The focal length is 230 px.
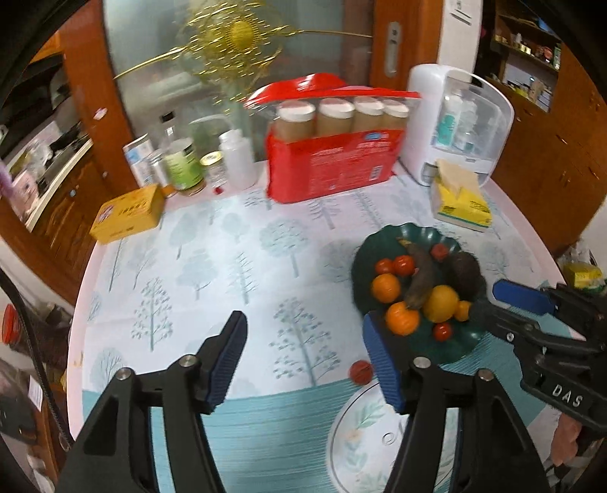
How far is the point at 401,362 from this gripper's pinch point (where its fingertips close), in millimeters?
67

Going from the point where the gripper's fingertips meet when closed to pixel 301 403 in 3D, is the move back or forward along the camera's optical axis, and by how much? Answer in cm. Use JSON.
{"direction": "forward", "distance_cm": 11.0}

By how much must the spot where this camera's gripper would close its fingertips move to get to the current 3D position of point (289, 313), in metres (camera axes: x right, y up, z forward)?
(-0.017, -0.042, 0.180)

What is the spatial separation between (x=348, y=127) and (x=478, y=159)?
12.99 inches

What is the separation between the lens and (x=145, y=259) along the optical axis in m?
0.366

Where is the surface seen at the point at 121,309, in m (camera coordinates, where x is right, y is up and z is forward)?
(-0.312, -0.090, 0.306)

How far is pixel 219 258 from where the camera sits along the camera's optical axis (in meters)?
0.368

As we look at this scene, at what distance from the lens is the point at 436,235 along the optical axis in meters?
0.360

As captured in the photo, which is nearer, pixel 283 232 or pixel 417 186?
pixel 283 232

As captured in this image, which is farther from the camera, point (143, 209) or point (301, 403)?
point (143, 209)

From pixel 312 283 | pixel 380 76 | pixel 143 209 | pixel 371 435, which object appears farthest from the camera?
pixel 380 76

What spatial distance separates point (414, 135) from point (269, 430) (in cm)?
58.2

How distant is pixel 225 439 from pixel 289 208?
391mm

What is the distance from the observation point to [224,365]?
8.1 centimetres

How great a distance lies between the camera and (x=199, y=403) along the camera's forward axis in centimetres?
6.0

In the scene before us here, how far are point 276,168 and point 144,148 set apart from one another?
343 millimetres

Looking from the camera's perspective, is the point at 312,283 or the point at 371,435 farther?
the point at 312,283

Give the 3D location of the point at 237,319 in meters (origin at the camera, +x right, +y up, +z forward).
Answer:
(-0.031, -0.030, 0.106)

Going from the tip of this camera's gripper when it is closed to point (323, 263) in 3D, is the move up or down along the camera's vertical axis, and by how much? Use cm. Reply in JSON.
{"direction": "up", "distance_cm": 2.5}

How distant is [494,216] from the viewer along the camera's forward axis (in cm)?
42.9

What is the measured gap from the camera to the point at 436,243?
1.174ft

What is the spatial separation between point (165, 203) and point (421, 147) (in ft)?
1.891

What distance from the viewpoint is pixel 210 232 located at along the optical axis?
401 mm

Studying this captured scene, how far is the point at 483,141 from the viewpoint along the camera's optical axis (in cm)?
37.3

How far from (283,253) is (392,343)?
29.6 cm

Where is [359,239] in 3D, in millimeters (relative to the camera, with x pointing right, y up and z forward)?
(97, 30, 387)

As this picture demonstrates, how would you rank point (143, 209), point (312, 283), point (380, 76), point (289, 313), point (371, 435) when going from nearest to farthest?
1. point (371, 435)
2. point (289, 313)
3. point (312, 283)
4. point (143, 209)
5. point (380, 76)
